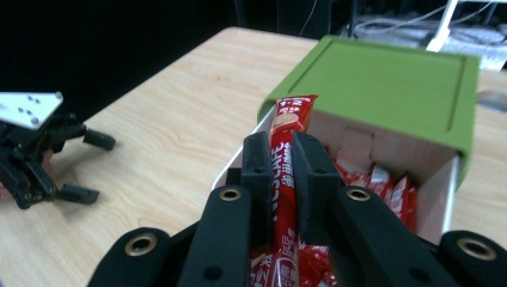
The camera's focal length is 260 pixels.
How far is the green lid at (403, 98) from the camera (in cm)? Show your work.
Physical size: about 13.8 cm
Endpoints: (296, 67), (472, 119)
Apparent size = sqrt((472 - 296)^2 + (119 - 67)^2) = 184 px
Depth = focal length * physical size / apparent size = 260 * 13.8 / 184 = 19.5 cm
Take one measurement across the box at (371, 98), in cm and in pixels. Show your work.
Physical size: about 15.6 cm
Endpoints: (306, 57), (469, 160)
Apparent size = sqrt((469 - 306)^2 + (160 - 57)^2) = 193 px
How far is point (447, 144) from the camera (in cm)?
15.7
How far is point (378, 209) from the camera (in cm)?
6.4
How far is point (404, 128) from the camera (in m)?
0.17
